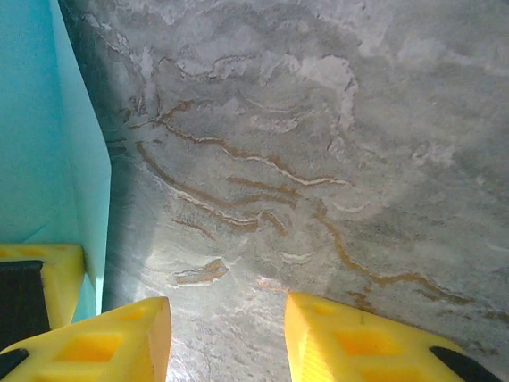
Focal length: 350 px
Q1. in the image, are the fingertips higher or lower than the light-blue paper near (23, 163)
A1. lower

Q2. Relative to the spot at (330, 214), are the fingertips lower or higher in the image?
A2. lower

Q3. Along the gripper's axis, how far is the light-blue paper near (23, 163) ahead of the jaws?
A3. 7 cm

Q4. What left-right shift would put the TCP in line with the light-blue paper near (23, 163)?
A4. 9 cm to the left

